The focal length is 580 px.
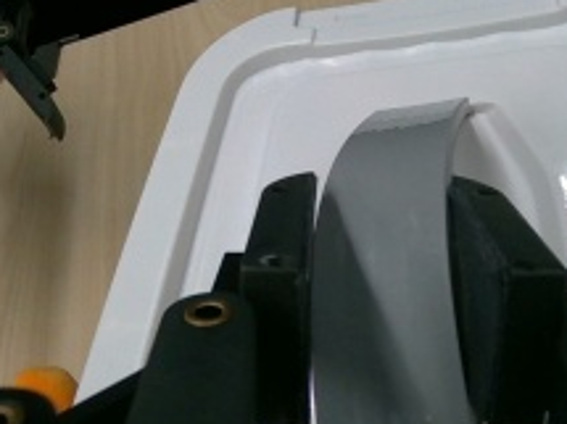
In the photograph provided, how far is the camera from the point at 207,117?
0.181m

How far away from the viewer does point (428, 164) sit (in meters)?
0.092

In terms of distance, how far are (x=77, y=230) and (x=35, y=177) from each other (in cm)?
6.5

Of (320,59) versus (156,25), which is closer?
(320,59)

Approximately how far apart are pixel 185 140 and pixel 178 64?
0.263 meters

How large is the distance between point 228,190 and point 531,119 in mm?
93

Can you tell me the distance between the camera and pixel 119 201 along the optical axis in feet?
1.171

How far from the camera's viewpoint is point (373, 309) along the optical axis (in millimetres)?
81

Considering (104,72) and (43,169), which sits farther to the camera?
(104,72)

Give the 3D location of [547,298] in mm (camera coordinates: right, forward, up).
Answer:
(32, 68, -10)

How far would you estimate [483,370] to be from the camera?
2.92 inches

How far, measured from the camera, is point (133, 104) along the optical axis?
1.339 feet

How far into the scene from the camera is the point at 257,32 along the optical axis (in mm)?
197

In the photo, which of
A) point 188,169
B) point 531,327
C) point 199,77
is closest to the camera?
point 531,327

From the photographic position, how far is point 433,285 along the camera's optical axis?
3.12 inches

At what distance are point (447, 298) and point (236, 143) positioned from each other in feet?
0.382

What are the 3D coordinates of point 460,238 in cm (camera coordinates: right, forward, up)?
(2.6, 8.4, -0.4)

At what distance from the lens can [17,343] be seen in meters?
0.317

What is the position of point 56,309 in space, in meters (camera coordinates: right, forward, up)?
(-0.123, 0.323, -0.052)

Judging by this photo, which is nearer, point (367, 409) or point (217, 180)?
point (367, 409)

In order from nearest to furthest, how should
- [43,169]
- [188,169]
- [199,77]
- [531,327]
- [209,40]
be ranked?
[531,327], [188,169], [199,77], [43,169], [209,40]

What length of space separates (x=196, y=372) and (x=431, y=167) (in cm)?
5.1
